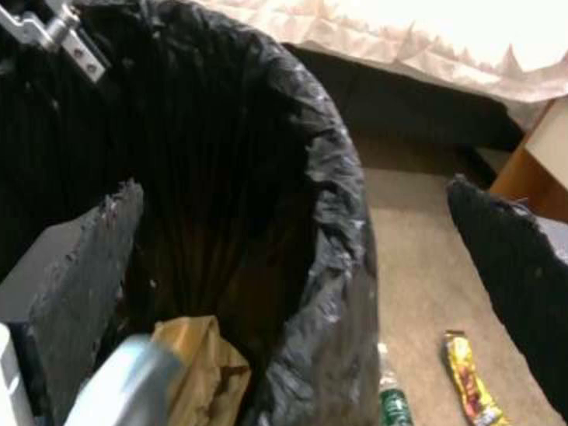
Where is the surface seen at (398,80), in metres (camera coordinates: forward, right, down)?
(0.948, 0.287, -0.250)

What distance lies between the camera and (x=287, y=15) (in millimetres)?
683

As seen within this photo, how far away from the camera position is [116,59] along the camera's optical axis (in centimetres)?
25.8

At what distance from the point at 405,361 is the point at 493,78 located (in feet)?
1.918

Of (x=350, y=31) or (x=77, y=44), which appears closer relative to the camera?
(x=77, y=44)

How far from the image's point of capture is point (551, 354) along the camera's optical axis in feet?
0.290

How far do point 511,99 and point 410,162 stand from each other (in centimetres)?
44.6

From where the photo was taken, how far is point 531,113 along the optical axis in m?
1.176

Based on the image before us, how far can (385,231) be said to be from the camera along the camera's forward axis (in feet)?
3.659

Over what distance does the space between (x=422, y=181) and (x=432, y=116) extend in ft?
1.133

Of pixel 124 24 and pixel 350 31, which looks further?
pixel 350 31

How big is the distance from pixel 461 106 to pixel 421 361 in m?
0.574

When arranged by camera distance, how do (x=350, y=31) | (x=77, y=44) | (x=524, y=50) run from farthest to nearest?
(x=524, y=50) → (x=350, y=31) → (x=77, y=44)

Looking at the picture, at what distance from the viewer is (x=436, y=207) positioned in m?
1.318

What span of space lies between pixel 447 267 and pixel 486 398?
1.156 feet

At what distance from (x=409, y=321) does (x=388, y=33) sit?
0.507 m

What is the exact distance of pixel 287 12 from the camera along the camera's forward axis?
0.682 metres

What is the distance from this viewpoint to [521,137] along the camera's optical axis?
4.256ft

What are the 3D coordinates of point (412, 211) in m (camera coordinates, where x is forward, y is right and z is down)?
(1.244, 0.420, -0.006)

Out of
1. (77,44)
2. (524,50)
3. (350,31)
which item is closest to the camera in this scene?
(77,44)

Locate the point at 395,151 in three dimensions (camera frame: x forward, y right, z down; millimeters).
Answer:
(1455, 428, -179)

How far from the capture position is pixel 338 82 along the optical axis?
891 millimetres

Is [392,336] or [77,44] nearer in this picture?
[77,44]
